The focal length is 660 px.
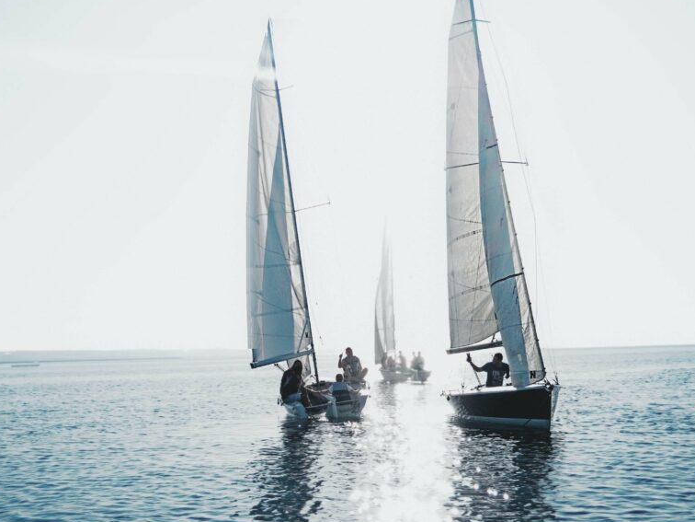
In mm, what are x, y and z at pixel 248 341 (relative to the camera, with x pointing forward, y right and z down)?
(37224, -5542, 4501)

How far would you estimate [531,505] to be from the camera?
17279 mm

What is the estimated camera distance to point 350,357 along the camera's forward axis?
137 ft

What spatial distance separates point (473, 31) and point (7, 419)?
41.4 meters

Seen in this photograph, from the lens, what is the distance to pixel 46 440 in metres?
35.8

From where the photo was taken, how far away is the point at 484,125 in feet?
102

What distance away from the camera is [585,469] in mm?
22235

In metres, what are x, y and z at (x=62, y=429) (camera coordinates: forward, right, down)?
(40.98, -17.46, 10.31)

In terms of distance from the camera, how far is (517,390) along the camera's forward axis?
95.5 feet

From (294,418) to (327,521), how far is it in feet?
65.4

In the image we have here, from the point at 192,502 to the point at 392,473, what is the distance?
6.67m

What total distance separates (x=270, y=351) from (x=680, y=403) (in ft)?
98.3

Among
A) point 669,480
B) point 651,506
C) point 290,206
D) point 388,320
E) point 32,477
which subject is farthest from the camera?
point 388,320

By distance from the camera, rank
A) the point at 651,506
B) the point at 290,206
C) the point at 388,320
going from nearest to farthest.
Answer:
the point at 651,506 < the point at 290,206 < the point at 388,320

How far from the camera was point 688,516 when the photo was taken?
16057 mm

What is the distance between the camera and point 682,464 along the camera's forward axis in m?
23.0

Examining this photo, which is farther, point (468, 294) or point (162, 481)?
point (468, 294)

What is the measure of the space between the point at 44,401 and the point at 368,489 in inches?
2184

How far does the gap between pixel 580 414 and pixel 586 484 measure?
70.9 ft

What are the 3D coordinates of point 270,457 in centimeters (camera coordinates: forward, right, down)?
(2740, -316, 811)

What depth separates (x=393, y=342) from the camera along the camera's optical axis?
74686mm

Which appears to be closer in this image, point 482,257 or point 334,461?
point 334,461

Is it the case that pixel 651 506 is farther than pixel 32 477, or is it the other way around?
pixel 32 477
